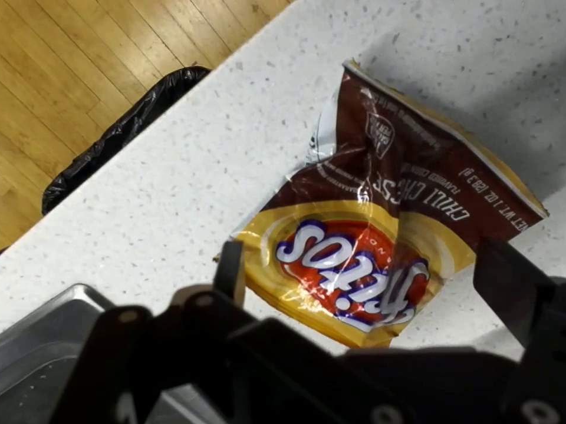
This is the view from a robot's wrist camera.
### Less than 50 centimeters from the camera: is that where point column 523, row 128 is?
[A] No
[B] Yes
B

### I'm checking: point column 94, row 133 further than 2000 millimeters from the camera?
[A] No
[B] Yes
A

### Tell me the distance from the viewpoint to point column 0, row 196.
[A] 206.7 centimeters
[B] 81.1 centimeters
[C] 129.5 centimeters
C

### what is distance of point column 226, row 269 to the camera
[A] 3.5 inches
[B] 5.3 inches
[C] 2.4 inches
B

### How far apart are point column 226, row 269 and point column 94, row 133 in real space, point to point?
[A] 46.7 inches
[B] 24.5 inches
A

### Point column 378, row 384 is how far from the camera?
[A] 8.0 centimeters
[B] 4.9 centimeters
A

